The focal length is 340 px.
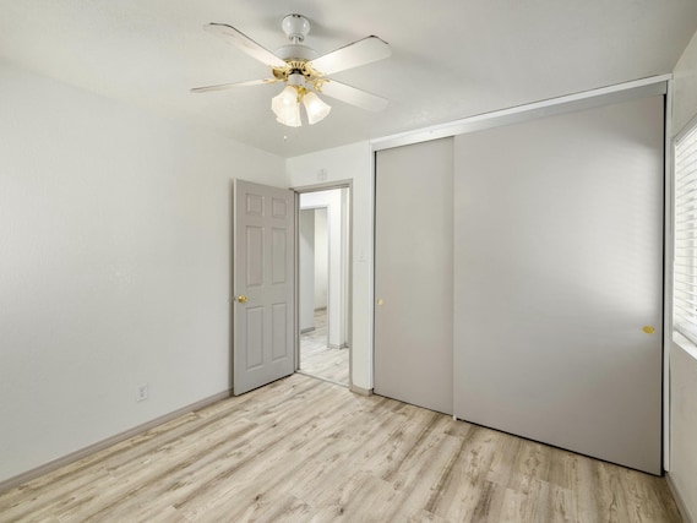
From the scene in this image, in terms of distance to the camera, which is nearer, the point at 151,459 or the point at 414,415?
the point at 151,459

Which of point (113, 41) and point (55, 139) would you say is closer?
point (113, 41)

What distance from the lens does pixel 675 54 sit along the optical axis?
6.29 feet

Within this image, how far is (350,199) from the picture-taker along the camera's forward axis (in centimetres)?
337

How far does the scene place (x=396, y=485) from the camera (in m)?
2.04

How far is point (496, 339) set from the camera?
105 inches

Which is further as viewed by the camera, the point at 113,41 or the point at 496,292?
the point at 496,292

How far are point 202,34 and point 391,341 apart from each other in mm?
2677

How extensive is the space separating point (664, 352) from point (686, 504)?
0.78 metres

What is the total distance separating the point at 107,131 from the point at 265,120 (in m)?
1.12

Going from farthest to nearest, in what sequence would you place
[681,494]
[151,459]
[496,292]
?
1. [496,292]
2. [151,459]
3. [681,494]

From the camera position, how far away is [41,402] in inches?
79.3

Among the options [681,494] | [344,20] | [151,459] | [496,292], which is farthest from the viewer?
[496,292]

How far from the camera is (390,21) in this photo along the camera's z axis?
1.60 metres

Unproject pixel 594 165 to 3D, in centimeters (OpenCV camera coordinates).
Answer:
(160, -62, 231)

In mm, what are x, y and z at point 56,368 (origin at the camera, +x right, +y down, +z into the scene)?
(-1849, 675, 2087)

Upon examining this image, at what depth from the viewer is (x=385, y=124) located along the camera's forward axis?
114 inches

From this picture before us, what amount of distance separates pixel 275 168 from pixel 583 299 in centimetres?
300

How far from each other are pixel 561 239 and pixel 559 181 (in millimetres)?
396

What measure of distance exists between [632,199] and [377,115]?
1.78m

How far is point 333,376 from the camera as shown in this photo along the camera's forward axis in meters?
3.78

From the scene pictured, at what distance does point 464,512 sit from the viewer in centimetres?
185

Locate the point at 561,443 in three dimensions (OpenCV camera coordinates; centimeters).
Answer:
(146, 126, 244)
